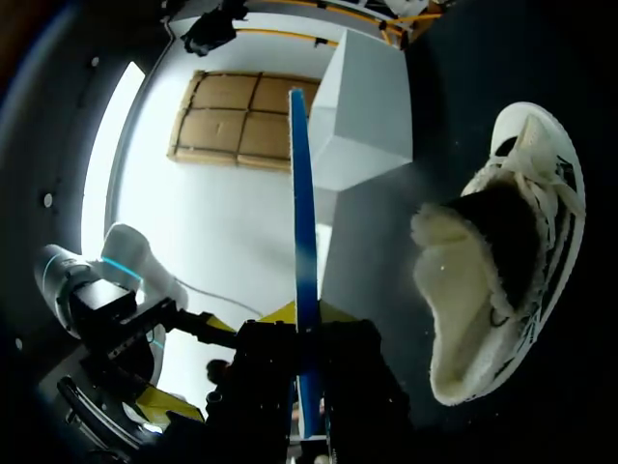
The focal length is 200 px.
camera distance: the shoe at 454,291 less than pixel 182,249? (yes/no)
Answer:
Yes
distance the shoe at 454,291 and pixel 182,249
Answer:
About 163 centimeters
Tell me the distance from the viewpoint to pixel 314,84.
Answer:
About 130 centimeters
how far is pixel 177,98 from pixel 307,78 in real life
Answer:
About 116 centimeters
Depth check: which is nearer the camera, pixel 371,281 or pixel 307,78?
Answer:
Pixel 371,281
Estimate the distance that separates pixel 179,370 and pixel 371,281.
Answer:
About 202 centimeters
